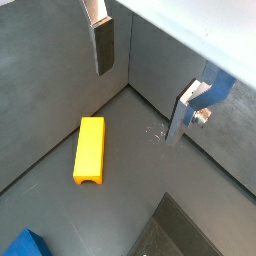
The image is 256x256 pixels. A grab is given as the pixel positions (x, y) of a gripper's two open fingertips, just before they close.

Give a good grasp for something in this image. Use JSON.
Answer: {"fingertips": [[74, 152], [108, 151]]}

